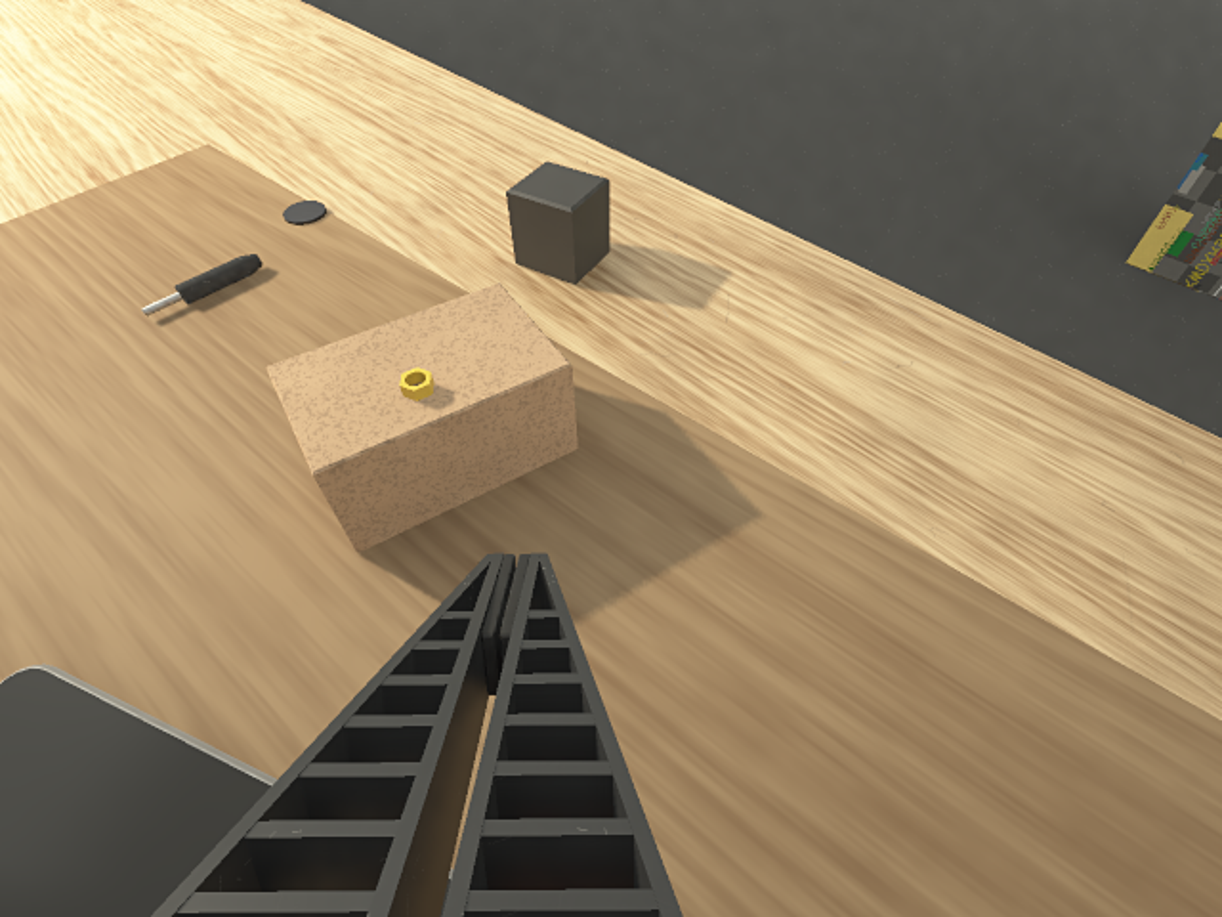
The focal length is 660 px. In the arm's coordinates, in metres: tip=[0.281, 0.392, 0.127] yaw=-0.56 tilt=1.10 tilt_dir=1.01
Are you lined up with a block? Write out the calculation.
Block: at (560, 222)
Where the gripper would land, going straight down: (545, 694)
Gap right in the image ≈ -0.004 m
Gap up in the image ≈ 0.210 m
Image right, in the arm's axes = (cos(yaw), sin(yaw)) = (cos(-0.56), sin(-0.56)) = (0.847, -0.531)
Image up, in the arm's axes = (-sin(yaw), cos(yaw)) = (0.531, 0.847)
Move = gap right * image right + gap up * image up = -0.004 * (0.847, -0.531) + 0.210 * (0.531, 0.847) = (0.108, 0.180) m
Goal = tip + move = (0.281, 0.392) + (0.108, 0.180) = (0.389, 0.572) m
Distance to move = sqrt(0.108^2 + 0.180^2) = 0.210 m
Lined up (within 0.02 m)? 0.210 >= 0.02, so no
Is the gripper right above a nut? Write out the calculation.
Nut: at (417, 379)
Where the gripper would land, going straight down: (545, 694)
Gap right in the image ≈ -0.044 m
Gap up in the image ≈ 0.088 m
Image right, in the arm's axes = (cos(yaw), sin(yaw)) = (cos(-0.56), sin(-0.56)) = (0.847, -0.531)
Image up, in the arm's axes = (-sin(yaw), cos(yaw)) = (0.531, 0.847)
Move = gap right * image right + gap up * image up = -0.044 * (0.847, -0.531) + 0.088 * (0.531, 0.847) = (0.009, 0.098) m
Goal = tip + move = (0.281, 0.392) + (0.009, 0.098) = (0.290, 0.490) m
Distance to move = sqrt(0.009^2 + 0.098^2) = 0.098 m
Lined up (within 0.02 m)? 0.098 >= 0.02, so no
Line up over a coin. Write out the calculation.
Coin: at (304, 213)
Where the gripper would land, going straight down: (545, 694)
Gap right in the image ≈ -0.153 m
Gap up in the image ≈ 0.272 m
Image right, in the arm's axes = (cos(yaw), sin(yaw)) = (cos(-0.56), sin(-0.56)) = (0.847, -0.531)
Image up, in the arm's axes = (-sin(yaw), cos(yaw)) = (0.531, 0.847)
Move = gap right * image right + gap up * image up = -0.153 * (0.847, -0.531) + 0.272 * (0.531, 0.847) = (0.015, 0.312) m
Goal = tip + move = (0.281, 0.392) + (0.015, 0.312) = (0.296, 0.704) m
Distance to move = sqrt(0.015^2 + 0.312^2) = 0.312 m
Already lined up (within 0.02 m)? 0.312 >= 0.02, so no
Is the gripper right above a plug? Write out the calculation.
Plug: at (209, 281)
Where the gripper would land, going straight down: (545, 694)
Gap right in the image ≈ -0.176 m
Gap up in the image ≈ 0.200 m
Image right, in the arm's axes = (cos(yaw), sin(yaw)) = (cos(-0.56), sin(-0.56)) = (0.847, -0.531)
Image up, in the arm's axes = (-sin(yaw), cos(yaw)) = (0.531, 0.847)
Move = gap right * image right + gap up * image up = -0.176 * (0.847, -0.531) + 0.200 * (0.531, 0.847) = (-0.043, 0.263) m
Goal = tip + move = (0.281, 0.392) + (-0.043, 0.263) = (0.238, 0.655) m
Distance to move = sqrt((-0.043)^2 + 0.263^2) = 0.266 m
Lined up (within 0.02 m)? 0.266 >= 0.02, so no
